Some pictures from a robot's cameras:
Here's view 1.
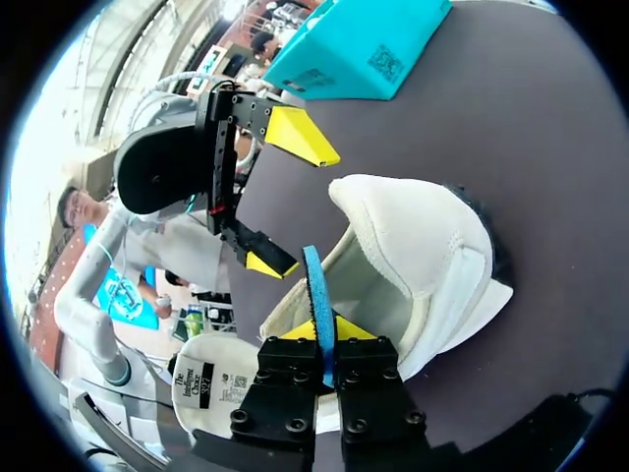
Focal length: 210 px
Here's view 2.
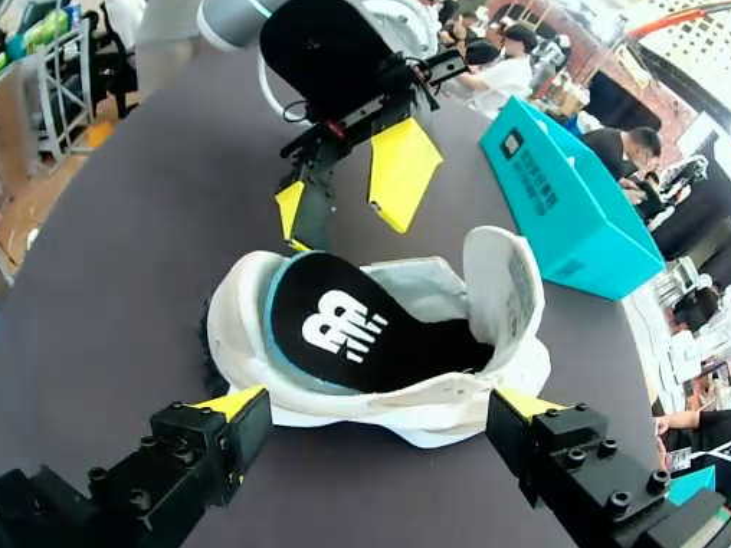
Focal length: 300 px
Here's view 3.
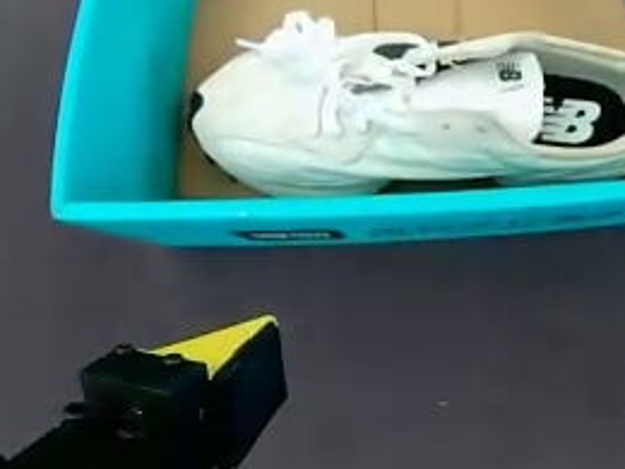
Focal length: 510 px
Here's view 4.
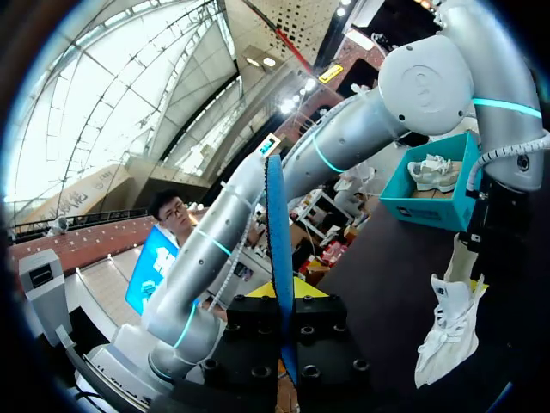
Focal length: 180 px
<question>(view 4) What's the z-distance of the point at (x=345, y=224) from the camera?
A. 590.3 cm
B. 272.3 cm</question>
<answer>B. 272.3 cm</answer>
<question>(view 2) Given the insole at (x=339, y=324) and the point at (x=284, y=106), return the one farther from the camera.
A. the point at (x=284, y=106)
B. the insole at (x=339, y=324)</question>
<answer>A. the point at (x=284, y=106)</answer>
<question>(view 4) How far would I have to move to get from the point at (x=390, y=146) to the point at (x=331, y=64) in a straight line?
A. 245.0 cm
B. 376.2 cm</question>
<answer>B. 376.2 cm</answer>
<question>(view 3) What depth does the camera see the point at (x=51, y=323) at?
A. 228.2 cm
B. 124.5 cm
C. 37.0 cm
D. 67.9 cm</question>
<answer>C. 37.0 cm</answer>
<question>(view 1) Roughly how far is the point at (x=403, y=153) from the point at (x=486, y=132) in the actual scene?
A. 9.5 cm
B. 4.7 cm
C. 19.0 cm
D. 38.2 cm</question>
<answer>A. 9.5 cm</answer>
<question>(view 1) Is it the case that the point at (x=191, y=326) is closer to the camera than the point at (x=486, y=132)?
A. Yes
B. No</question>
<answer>B. No</answer>
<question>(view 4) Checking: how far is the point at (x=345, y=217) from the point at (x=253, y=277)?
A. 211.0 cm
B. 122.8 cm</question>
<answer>A. 211.0 cm</answer>
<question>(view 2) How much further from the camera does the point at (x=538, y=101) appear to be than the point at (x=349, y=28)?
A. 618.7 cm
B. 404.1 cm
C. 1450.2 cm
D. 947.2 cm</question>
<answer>B. 404.1 cm</answer>
